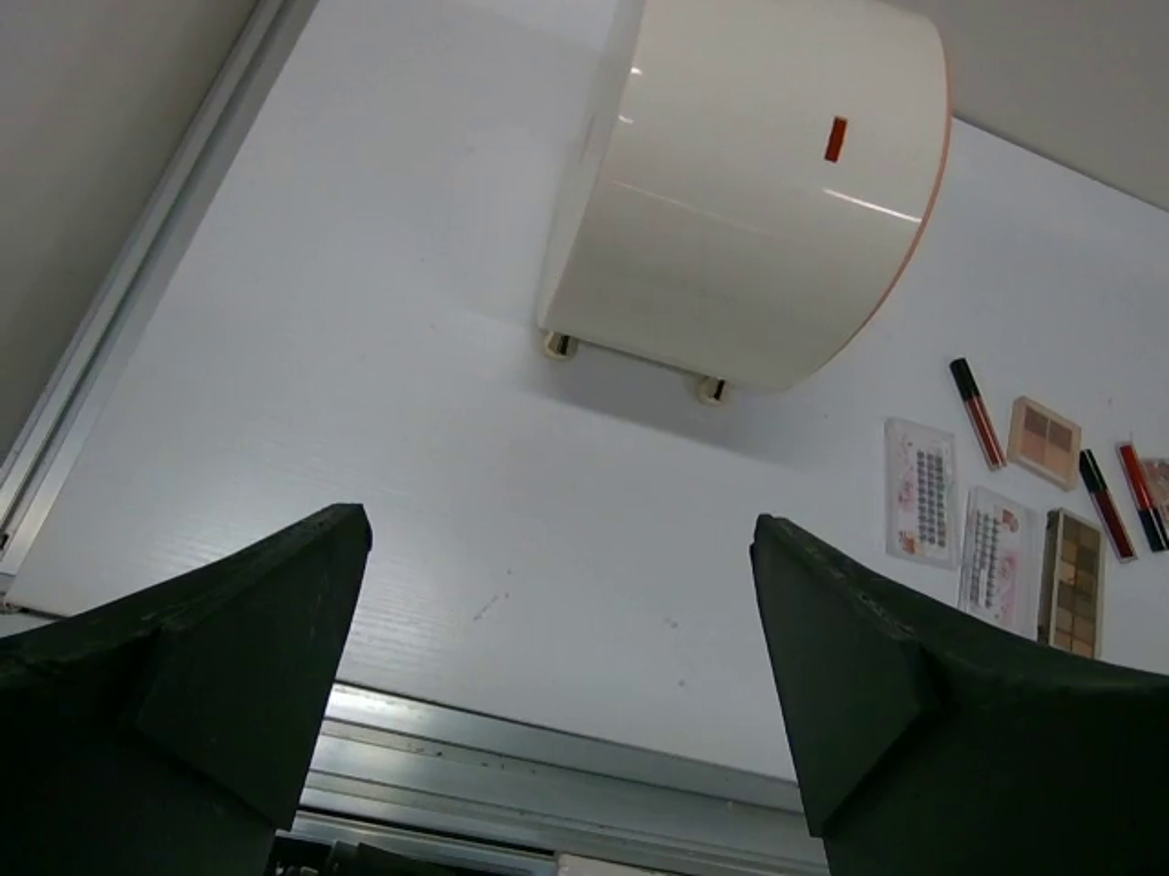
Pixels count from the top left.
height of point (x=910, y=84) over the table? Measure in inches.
10
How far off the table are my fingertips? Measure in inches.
13
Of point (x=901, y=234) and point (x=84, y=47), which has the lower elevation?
point (x=84, y=47)
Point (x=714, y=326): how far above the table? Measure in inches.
6
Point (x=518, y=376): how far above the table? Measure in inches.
0
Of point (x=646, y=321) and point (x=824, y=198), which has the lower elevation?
point (x=646, y=321)
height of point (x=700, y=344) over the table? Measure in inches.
5
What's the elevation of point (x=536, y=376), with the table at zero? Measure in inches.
0
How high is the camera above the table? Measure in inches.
19
